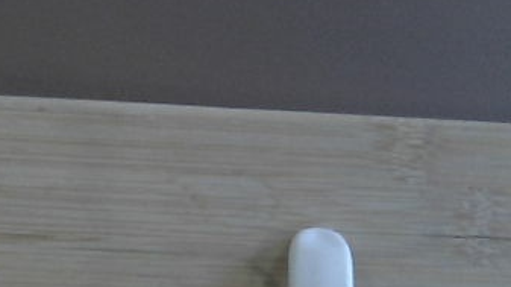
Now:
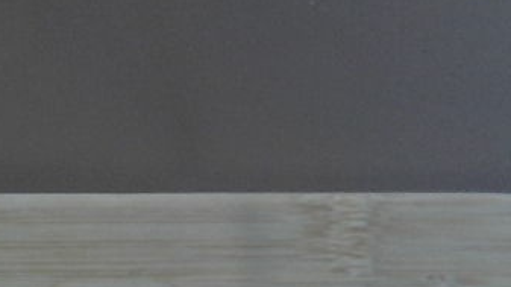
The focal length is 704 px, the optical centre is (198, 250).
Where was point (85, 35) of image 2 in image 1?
out of view
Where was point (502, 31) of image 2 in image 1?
out of view
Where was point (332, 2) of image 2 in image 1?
out of view
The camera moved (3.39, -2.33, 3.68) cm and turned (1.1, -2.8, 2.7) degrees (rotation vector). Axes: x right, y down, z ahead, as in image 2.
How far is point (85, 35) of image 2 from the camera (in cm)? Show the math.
Same point in image 1: out of view, so can't triangulate
Depth by eye ≈ 17.8 cm
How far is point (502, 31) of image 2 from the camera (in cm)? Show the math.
Same point in image 1: out of view, so can't triangulate
Depth by eye ≈ 18.0 cm
